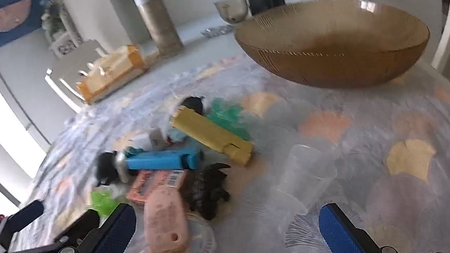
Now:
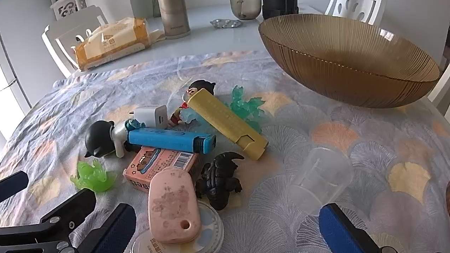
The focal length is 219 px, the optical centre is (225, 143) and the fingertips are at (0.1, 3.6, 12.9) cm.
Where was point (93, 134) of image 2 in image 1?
[99, 165]
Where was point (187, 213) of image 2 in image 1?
[176, 226]
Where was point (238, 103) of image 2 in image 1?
[217, 114]
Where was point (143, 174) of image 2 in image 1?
[142, 195]
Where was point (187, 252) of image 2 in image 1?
out of view
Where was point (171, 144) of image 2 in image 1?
[162, 164]
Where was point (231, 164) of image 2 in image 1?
[219, 174]
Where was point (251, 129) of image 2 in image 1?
[235, 137]
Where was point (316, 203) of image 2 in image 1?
[296, 203]
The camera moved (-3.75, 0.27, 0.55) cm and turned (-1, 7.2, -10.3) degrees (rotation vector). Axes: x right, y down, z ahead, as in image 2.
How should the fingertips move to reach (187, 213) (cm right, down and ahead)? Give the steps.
In image 1: (176, 226)
Lens distortion: small
Without the rotation = (176, 226) rotated by (1, -7.2, 10.3) degrees = (132, 212)
Disparity in x = 132 - 187 = -55 px
Pixels from centre = 132 - 225 = -93 px
Depth = (focal length · move right - pixels from centre · move ahead) / disparity = (219 · (-3.75) - (-93) · 0.55) / (-55) = (-821.25 - (-51.15)) / (-55) = -770.1 / (-55) = 14.0 cm
Right of the camera ≈ -2.5 cm
Down from the camera ≈ 4.7 cm
Offset = (right, down, depth) - fingertips = (-2.5, 4.7, 14.0) - (0.1, 3.6, 12.9) = (-2.6, 1.1, 1.1) cm
Between the fingers? maybe
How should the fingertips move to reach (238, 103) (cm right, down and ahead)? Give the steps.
In image 1: (217, 114)
Lens distortion: small
Without the rotation = (217, 114) rotated by (1, -7.2, 10.3) degrees = (195, 106)
Disparity in x = 195 - 238 = -43 px
Pixels from centre = 195 - 225 = -30 px
Depth = (focal length · move right - pixels from centre · move ahead) / disparity = (219 · (-3.75) - (-30) · 0.55) / (-43) = (-821.25 - (-16.5)) / (-43) = -804.75 / (-43) = 18.7 cm
Right of the camera = (x - centre x) · depth / focal length = (238 - 225) · 18.7 / 219 = 1.1 cm
Down from the camera = (y - centre y) · depth / focal length = (103 - 143) · 18.7 / 219 = -3.4 cm
Offset = (right, down, depth) - fingertips = (1.1, -3.4, 18.7) - (0.1, 3.6, 12.9) = (1.0, -7.0, 5.8) cm
Between the fingers? no
